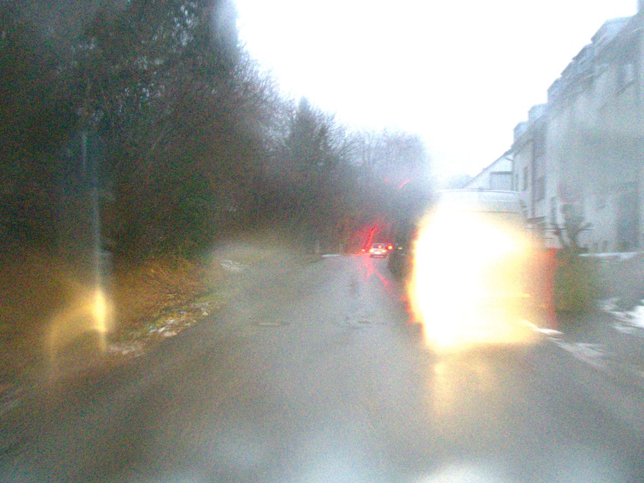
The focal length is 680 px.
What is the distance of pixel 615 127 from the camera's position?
27.0 m

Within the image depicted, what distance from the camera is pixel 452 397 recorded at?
12.7 metres

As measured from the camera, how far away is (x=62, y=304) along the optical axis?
1280cm

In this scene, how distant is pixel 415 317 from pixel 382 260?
5616cm

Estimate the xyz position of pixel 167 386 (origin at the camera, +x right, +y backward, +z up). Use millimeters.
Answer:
(-1615, -7121, -1445)

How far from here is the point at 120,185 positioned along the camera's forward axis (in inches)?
554

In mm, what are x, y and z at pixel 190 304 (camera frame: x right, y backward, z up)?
(-3112, -16069, -1419)

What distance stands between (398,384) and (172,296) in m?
11.2

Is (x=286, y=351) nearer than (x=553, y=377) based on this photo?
No

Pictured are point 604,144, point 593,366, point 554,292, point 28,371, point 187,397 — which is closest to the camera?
point 187,397

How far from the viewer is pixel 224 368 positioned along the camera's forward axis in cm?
824

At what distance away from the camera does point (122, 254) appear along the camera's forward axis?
16.2m

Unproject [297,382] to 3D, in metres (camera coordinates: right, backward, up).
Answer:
(-0.27, -7.48, -1.49)

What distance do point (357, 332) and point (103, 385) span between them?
5.14m

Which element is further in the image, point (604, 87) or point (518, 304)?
point (604, 87)

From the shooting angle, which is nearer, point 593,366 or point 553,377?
point 553,377

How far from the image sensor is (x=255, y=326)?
476 inches

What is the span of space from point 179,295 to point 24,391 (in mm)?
11187

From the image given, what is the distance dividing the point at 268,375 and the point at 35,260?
6743mm

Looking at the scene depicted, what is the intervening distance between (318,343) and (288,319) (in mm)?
2986

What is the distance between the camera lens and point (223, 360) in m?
8.82

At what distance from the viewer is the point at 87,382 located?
7.39 m

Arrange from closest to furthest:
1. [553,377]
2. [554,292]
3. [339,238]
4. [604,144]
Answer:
[553,377] → [554,292] → [604,144] → [339,238]
